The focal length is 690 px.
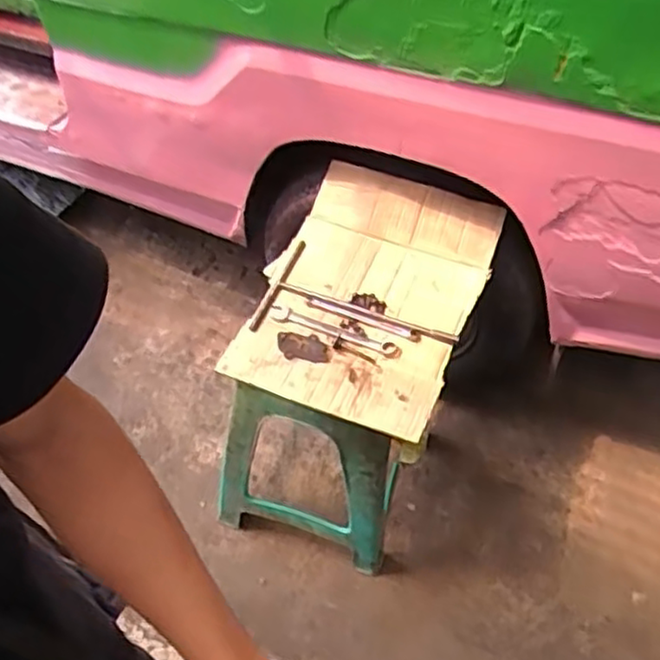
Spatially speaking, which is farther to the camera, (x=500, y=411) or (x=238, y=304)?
(x=238, y=304)

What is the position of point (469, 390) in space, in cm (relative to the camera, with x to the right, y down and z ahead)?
(30.0, 12.9, 148.6)

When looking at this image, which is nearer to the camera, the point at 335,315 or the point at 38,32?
the point at 335,315

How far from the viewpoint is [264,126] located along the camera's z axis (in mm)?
1113

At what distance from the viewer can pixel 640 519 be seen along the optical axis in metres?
1.353

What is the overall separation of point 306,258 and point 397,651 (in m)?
0.708

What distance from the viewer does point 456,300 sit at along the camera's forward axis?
42.54 inches

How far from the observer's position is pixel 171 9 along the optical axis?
1.033m

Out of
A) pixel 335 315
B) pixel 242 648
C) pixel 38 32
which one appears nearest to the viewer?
pixel 242 648

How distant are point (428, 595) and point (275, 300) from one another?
0.626m

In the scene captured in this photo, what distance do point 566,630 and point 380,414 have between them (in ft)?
2.006

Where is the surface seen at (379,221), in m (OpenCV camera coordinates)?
(0.082, -0.178, 1.136)

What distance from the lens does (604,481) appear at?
1397 mm

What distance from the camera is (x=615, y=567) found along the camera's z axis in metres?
1.288

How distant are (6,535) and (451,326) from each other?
736 millimetres

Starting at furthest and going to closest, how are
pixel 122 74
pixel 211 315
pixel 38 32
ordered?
1. pixel 211 315
2. pixel 38 32
3. pixel 122 74

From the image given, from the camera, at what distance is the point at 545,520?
1.352 metres

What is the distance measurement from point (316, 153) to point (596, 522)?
34.73 inches

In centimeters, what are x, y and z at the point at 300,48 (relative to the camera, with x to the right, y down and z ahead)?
(-4.2, -39.8, 97.7)

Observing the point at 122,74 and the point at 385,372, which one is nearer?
the point at 385,372

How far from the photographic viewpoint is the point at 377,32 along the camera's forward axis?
90.7 cm

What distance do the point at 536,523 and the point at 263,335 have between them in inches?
27.58

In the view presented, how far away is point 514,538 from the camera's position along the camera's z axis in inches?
52.42
